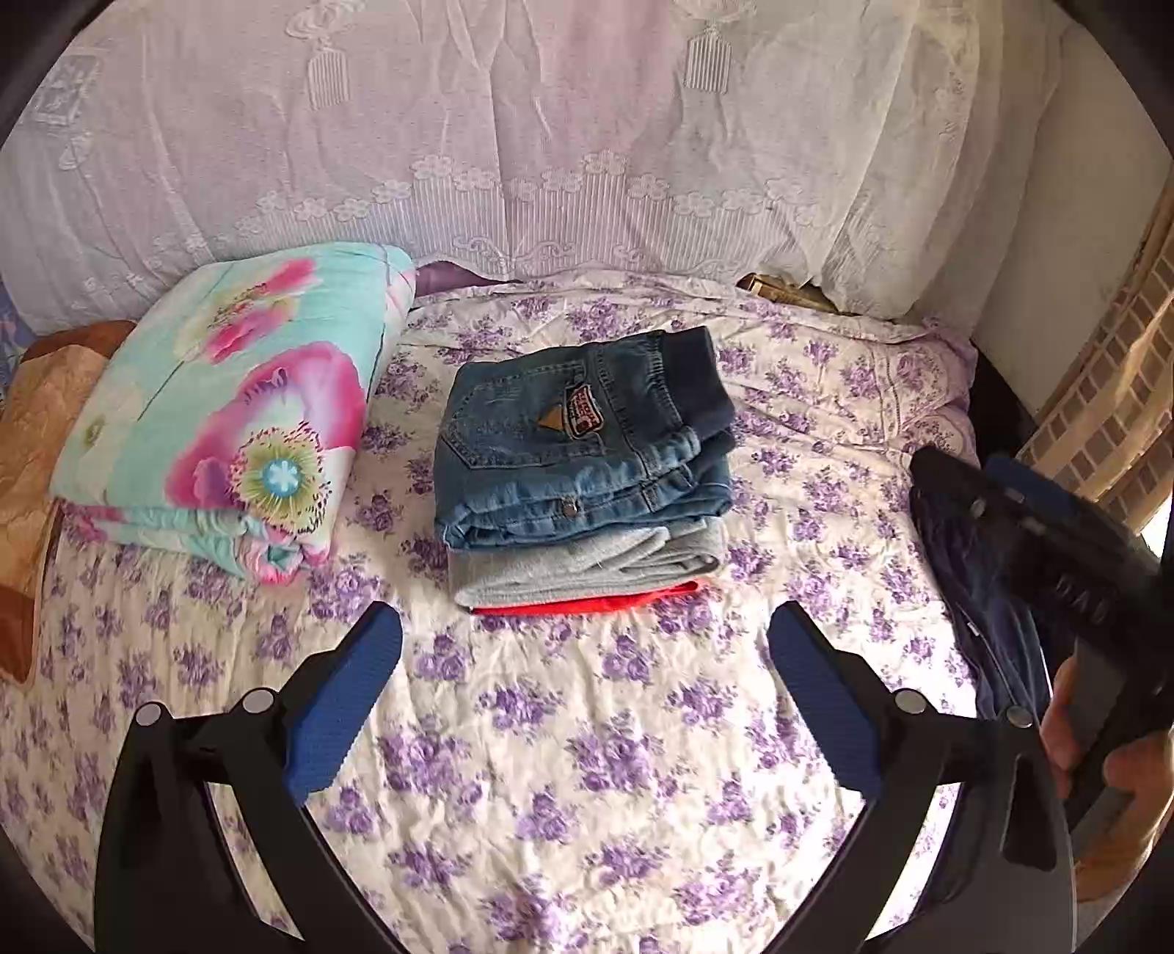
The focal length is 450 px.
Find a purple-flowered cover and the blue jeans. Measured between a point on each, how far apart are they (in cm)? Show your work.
Purple-flowered cover: pixel (580, 783), depth ≈ 30.6 cm
Blue jeans: pixel (556, 442), depth ≈ 34.0 cm
Gap in the image plane ≈ 27.4 cm
Depth gap = 34.0 − 30.6 = 3.4 cm
Straight-line distance = √(gap in the image plane² + depth gap²) = √(27.4² + 3.4²) = 27.6 cm
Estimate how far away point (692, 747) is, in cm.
33.2
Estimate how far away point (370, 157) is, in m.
0.408
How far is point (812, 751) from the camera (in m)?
0.339
